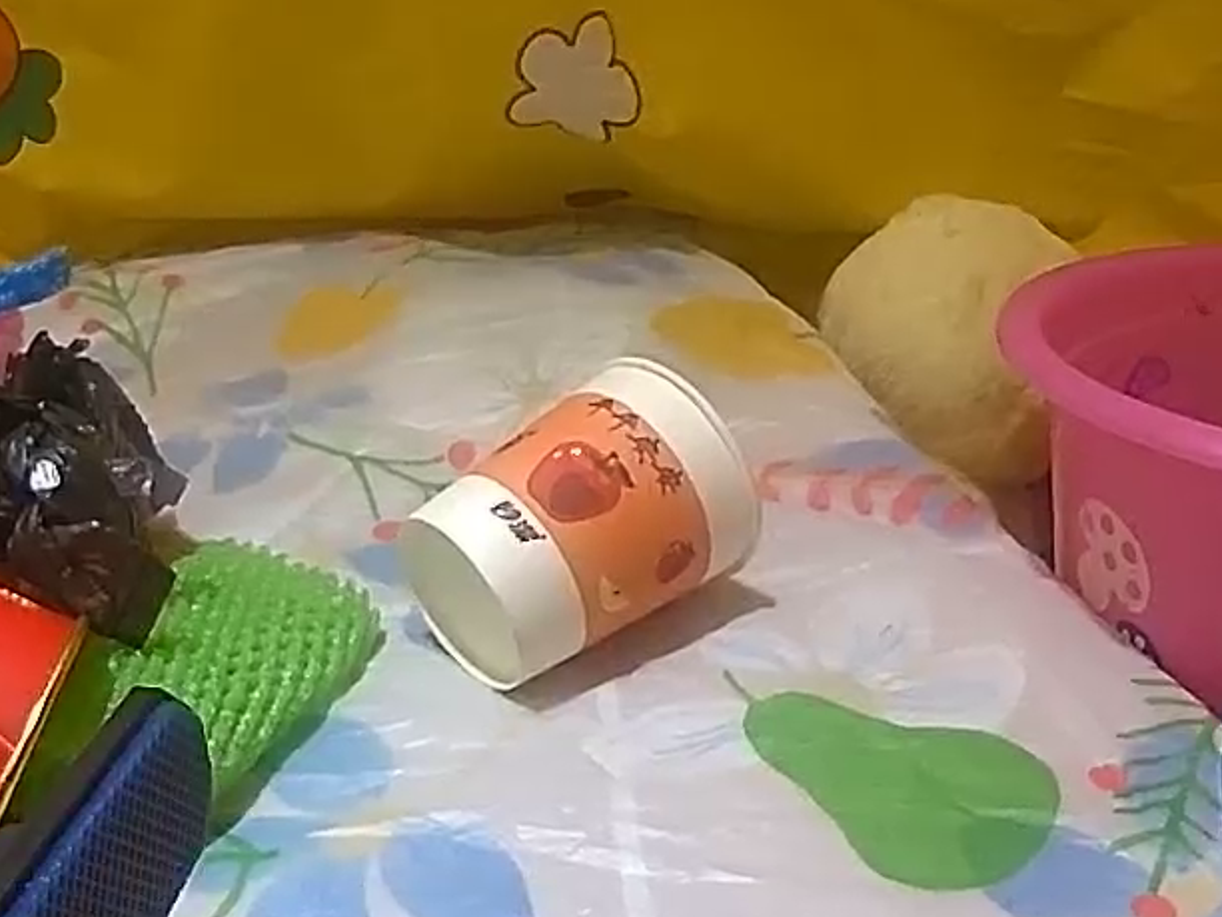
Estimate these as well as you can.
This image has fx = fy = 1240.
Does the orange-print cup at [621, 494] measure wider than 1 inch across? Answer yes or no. yes
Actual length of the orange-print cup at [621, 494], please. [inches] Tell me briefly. Roughly 3.7 inches.
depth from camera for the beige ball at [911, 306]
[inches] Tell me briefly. About 21.7 inches from the camera.
